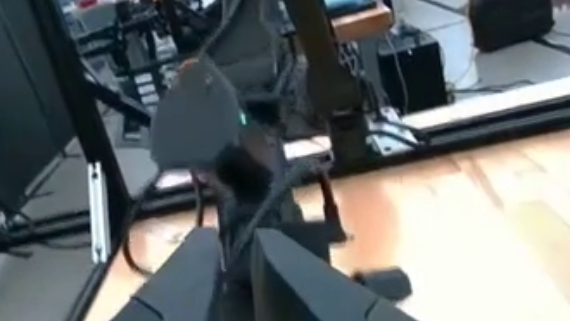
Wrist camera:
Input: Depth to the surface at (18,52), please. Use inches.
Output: It's about 150.9 in away.
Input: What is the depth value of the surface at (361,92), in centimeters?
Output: The depth is 77.7 cm.
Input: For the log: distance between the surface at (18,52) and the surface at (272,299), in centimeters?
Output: Roughly 429.3 cm in a straight line.
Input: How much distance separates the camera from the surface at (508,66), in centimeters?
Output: 375.9 cm.
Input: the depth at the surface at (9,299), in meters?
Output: Somewhere near 2.395 m.
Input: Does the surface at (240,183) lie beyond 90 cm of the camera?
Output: no
